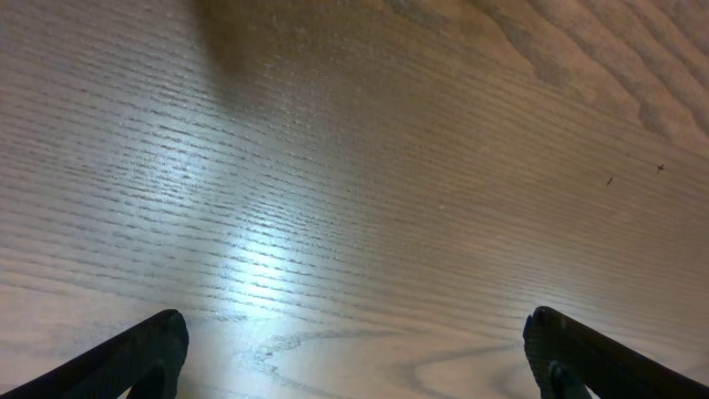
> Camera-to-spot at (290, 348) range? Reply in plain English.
The depth of the spot at (290, 348) is 9.3 inches.
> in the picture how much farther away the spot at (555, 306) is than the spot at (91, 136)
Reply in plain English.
With the spot at (91, 136) set to zero depth, the spot at (555, 306) sits at 5.0 inches.
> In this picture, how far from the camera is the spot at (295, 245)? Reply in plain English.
The spot at (295, 245) sits 7.9 inches from the camera.
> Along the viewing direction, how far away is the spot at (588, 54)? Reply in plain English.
The z-distance from the camera to the spot at (588, 54) is 7.3 inches.
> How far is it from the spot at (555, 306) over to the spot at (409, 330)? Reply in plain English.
The distance of the spot at (555, 306) from the spot at (409, 330) is about 4.8 inches.
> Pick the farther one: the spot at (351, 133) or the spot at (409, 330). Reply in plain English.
In this photo, of the spot at (351, 133) and the spot at (409, 330), the more distant one is the spot at (409, 330).
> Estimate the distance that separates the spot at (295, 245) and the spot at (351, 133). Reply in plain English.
distance from the spot at (295, 245) to the spot at (351, 133) is roughly 2.7 inches
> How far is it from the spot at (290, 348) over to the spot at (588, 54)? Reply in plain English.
The spot at (588, 54) lies at a distance from the spot at (290, 348) of about 9.6 inches.
